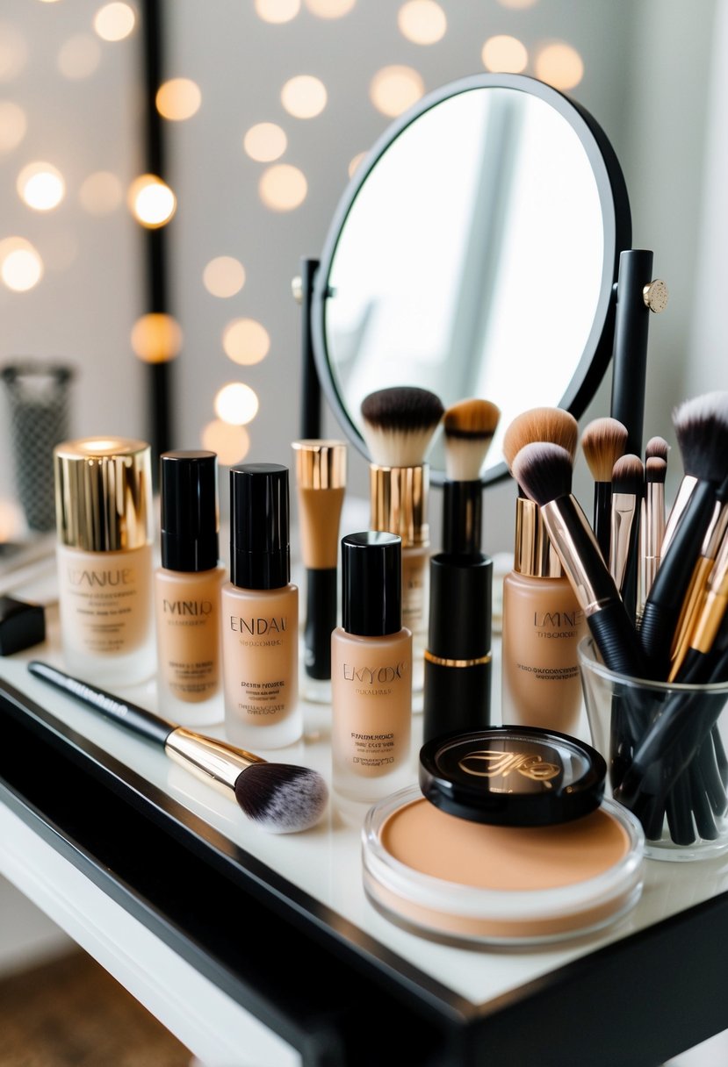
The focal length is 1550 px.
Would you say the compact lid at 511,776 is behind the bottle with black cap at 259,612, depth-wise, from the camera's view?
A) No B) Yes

A

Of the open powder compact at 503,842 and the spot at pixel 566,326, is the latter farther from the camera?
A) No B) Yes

B

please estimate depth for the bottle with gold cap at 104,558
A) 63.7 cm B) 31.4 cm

A

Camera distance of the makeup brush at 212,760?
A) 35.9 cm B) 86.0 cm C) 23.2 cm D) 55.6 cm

D

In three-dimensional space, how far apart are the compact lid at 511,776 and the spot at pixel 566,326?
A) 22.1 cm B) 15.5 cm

A

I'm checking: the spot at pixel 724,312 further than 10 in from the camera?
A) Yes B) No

A

